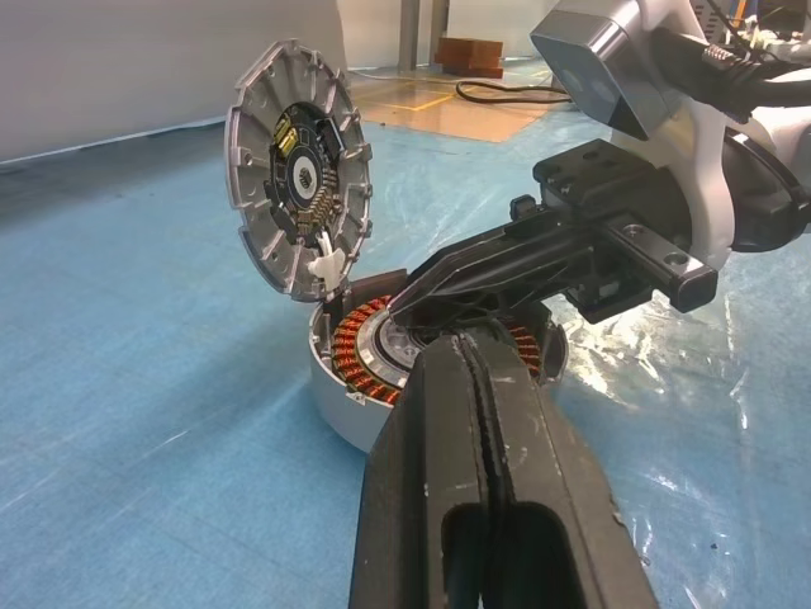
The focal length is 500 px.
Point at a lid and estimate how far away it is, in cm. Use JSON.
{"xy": [297, 149], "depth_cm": 17.3}
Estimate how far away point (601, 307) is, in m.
0.187
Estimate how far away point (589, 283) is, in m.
0.180
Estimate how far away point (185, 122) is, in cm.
59.5
